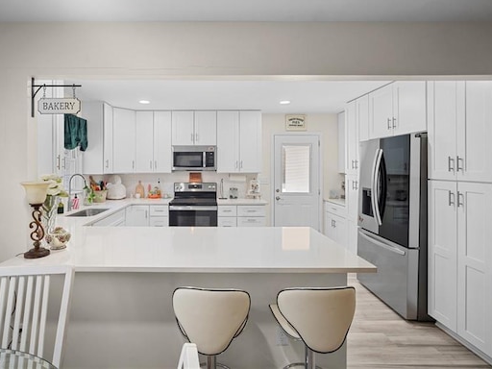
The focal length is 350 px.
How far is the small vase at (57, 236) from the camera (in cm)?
232.6
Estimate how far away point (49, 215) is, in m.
2.38
